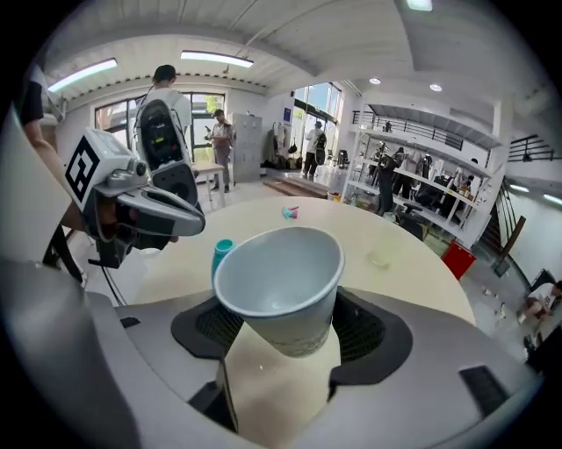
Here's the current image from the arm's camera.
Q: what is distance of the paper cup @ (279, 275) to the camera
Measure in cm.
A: Roughly 10 cm.
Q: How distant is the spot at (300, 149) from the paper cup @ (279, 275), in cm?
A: Roughly 574 cm.
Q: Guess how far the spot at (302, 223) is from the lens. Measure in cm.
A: Roughly 50 cm.
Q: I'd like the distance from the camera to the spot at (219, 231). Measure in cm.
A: Roughly 41 cm.
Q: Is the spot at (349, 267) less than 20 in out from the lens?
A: Yes.
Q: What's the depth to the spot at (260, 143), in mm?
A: Roughly 3499 mm.
